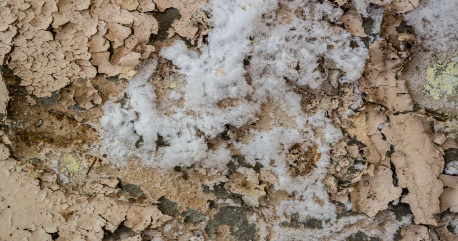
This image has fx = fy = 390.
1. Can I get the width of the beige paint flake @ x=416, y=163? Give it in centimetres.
4.2 centimetres
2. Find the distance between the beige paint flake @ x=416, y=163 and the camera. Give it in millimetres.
345 millimetres
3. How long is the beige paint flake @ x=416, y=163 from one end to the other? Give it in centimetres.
10.0 centimetres
